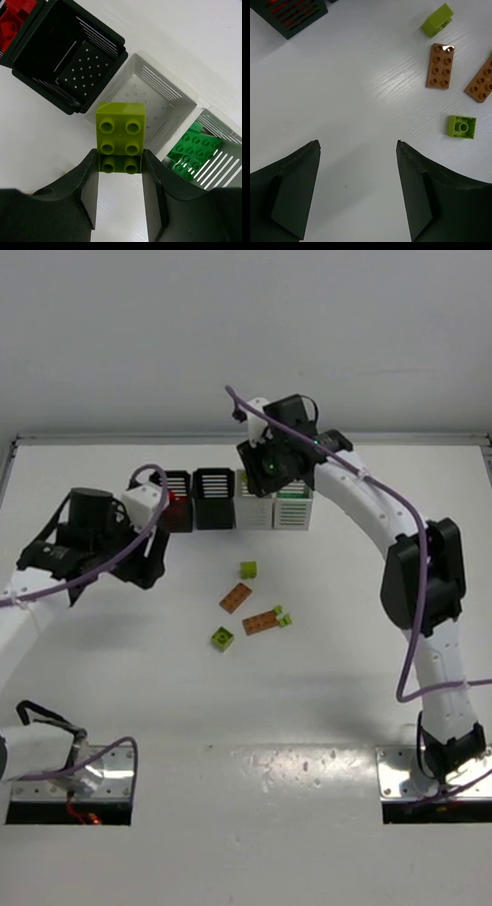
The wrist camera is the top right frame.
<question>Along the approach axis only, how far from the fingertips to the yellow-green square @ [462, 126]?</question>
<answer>9.9 centimetres</answer>
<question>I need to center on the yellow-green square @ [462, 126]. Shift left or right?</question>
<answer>Right</answer>
